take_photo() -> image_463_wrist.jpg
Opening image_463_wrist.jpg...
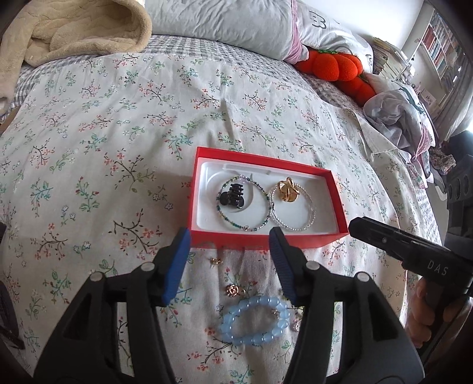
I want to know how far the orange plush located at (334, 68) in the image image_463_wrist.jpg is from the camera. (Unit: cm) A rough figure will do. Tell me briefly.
Maybe 55 cm.
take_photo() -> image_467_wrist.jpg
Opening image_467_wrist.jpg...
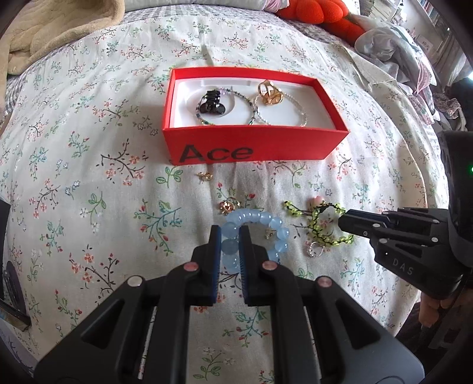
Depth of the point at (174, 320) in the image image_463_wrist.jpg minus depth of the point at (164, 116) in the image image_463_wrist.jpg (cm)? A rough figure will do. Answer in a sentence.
I'd say -14 cm.
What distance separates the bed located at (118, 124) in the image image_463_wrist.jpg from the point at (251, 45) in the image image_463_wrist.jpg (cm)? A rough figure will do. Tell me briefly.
About 57 cm, straight-line.
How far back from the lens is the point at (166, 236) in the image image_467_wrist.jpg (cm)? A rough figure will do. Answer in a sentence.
The point at (166, 236) in the image image_467_wrist.jpg sits about 15 cm away.
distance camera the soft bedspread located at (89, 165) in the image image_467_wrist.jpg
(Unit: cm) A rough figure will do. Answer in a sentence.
It's 16 cm away.
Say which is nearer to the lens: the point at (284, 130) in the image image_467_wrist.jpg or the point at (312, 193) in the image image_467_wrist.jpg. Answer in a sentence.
Pretty sure it's the point at (284, 130) in the image image_467_wrist.jpg.
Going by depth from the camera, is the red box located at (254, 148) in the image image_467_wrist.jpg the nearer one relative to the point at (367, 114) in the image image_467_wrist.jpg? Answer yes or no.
yes
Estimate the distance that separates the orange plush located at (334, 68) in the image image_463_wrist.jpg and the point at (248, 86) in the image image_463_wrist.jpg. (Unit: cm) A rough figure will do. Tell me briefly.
~52 cm
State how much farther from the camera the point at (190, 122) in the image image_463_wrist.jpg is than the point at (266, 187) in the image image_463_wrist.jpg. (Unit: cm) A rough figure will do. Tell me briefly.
About 8 cm further away.
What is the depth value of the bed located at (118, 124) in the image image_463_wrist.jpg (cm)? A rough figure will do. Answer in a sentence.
The depth is 24 cm.
